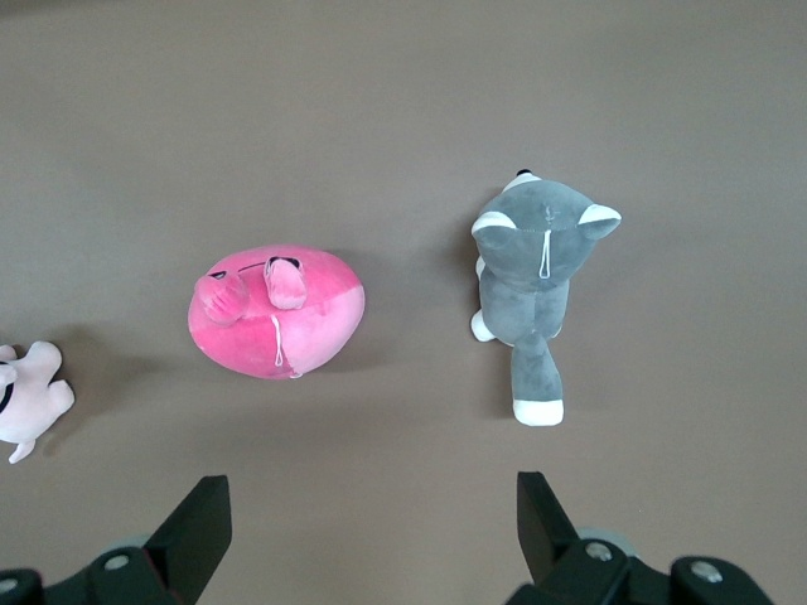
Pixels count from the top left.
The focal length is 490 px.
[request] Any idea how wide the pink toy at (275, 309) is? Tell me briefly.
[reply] The estimated width of the pink toy at (275, 309) is 17.9 cm.
